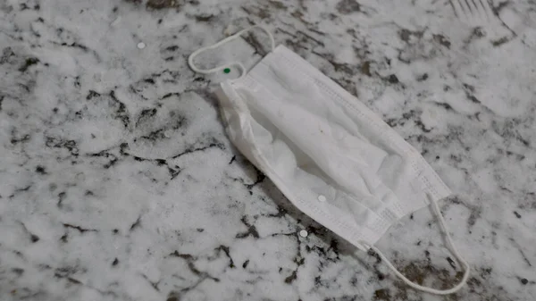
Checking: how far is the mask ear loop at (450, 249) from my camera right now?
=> 52.7 centimeters
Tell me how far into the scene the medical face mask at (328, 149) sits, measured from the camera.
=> 52.4 centimeters
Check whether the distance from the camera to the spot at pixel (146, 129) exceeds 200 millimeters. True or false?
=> True
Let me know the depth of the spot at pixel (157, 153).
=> 53.9 centimeters
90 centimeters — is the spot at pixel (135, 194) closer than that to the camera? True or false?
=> True
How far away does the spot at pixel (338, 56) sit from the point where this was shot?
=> 59.8 centimeters
